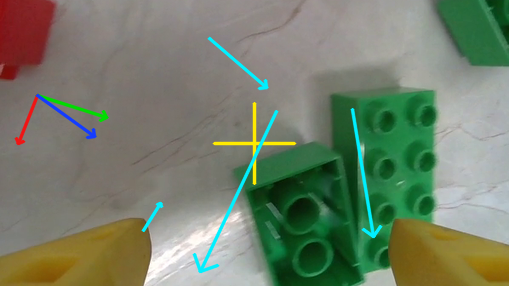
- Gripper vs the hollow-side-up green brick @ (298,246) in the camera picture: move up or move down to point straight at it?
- Down
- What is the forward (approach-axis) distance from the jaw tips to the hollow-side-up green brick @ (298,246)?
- Approx. 8 millimeters
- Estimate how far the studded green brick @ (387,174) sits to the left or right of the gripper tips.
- Right: 40 millimeters
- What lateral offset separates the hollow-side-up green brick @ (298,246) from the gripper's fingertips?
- Right: 9 millimeters
